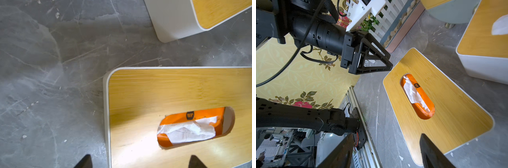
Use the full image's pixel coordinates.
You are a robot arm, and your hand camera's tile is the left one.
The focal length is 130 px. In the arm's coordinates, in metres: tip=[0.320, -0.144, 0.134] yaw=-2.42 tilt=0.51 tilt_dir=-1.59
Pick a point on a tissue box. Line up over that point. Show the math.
Tissue box: at (152, 95)
Where the gripper would land: (126, 141)
Offset right in the image ≈ 0.027 m
Offset up in the image ≈ 0.039 m
Image right, in the arm's axes = (cos(yaw), sin(yaw)) = (cos(-2.42), sin(-2.42)) = (-0.751, -0.661)
Image up, in the arm's axes = (-sin(yaw), cos(yaw)) = (0.661, -0.751)
Move = offset right × image right + offset up × image up = 0.027 × (-0.751, -0.661) + 0.039 × (0.661, -0.751) = (0.006, -0.047) m
Goal = tip + move = (0.320, -0.144) + (0.006, -0.047) = (0.326, -0.191) m
Distance to move = √(0.006² + (-0.047)²) = 0.047 m
Lined up before the move (within 0.02 m)? 0.047 ≥ 0.02, so no
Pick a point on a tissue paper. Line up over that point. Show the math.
Tissue paper: at (188, 132)
Where the gripper would land: (126, 141)
Offset right in the image ≈ 0.072 m
Offset up in the image ≈ -0.002 m
Image right, in the arm's axes = (cos(yaw), sin(yaw)) = (cos(-2.42), sin(-2.42)) = (-0.751, -0.661)
Image up, in the arm's axes = (-sin(yaw), cos(yaw)) = (0.661, -0.751)
Move = offset right × image right + offset up × image up = 0.072 × (-0.751, -0.661) + (-0.002) × (0.661, -0.751) = (-0.055, -0.046) m
Goal = tip + move = (0.320, -0.144) + (-0.055, -0.046) = (0.265, -0.190) m
Distance to move = √((-0.055)² + (-0.046)²) = 0.072 m
Lined up before the move (within 0.02 m)? 0.072 ≥ 0.02, so no
